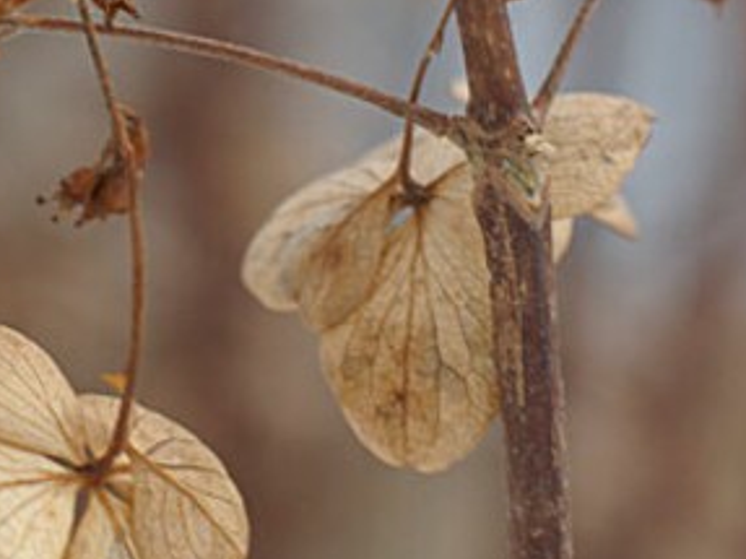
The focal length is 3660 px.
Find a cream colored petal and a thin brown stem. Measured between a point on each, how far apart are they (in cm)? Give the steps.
Cream colored petal: at (422, 341), depth ~ 26.0 cm
Thin brown stem: at (120, 154), depth ~ 24.9 cm
Gap in the image plane ~ 2.5 cm
Depth gap = 26.0 - 24.9 = 1.1 cm
Distance = sqrt(gap in the image plane**2 + depth gap**2) = sqrt(2.5**2 + 1.1**2) = 2.7 cm
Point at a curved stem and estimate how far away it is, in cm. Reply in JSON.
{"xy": [258, 63], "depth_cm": 24.9}
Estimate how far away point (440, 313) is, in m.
0.260
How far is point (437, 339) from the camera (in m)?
0.259
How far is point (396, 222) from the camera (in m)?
0.270
